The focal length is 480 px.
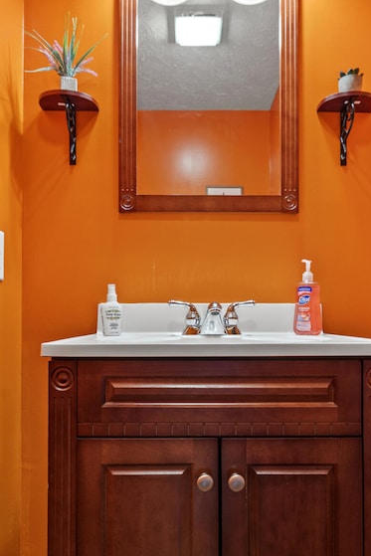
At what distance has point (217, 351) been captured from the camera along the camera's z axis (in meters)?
0.97

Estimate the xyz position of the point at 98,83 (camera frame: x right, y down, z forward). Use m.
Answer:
(-0.26, -0.60, 1.51)

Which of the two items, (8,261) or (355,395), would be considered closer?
(355,395)

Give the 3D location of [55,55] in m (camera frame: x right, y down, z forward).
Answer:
(-0.37, -0.64, 1.41)

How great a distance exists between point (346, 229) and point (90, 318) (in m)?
0.84

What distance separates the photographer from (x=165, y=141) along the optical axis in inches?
58.2

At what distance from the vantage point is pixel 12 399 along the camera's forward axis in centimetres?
142

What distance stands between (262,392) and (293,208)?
687 millimetres

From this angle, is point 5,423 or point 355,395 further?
point 5,423

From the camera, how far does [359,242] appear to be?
1471 mm

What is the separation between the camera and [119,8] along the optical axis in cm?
149

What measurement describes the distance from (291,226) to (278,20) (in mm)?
631

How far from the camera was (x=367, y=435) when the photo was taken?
37.5 inches

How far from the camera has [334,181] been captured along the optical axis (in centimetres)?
148

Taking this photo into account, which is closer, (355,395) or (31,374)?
(355,395)

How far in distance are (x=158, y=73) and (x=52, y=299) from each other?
76cm

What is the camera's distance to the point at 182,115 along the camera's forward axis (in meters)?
1.47

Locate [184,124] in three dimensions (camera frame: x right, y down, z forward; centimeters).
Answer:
(0, -46, 147)

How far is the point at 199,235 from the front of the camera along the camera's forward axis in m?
1.48

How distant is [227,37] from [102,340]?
99 cm

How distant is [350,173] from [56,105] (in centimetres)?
92
